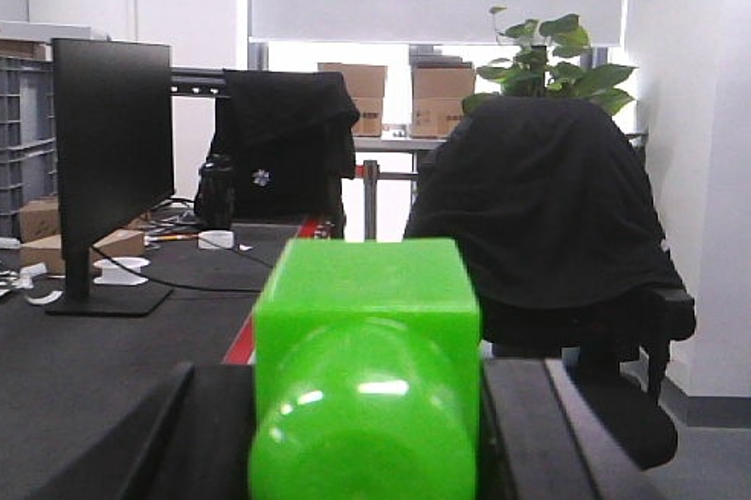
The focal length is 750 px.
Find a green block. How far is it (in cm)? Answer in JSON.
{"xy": [365, 307], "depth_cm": 9.5}
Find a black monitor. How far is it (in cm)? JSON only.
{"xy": [110, 169], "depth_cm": 120.6}
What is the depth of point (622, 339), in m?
1.843
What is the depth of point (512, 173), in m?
1.925
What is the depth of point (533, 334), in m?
1.864
